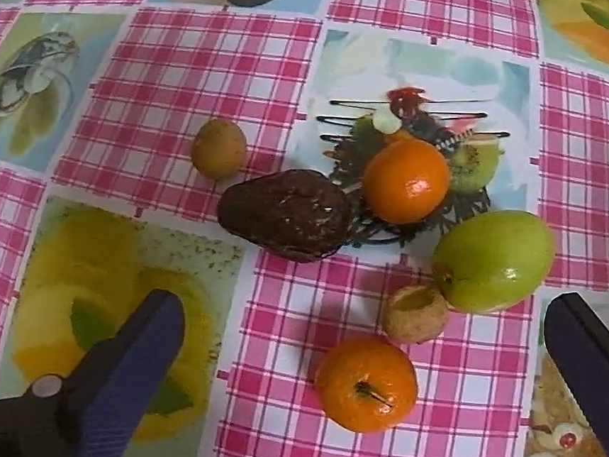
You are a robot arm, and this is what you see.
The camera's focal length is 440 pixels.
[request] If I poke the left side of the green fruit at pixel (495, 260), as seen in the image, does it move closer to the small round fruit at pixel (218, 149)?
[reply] no
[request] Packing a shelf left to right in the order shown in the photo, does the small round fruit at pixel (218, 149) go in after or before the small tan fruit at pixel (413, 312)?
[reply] before
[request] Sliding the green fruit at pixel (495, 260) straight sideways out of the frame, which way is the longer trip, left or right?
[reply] left
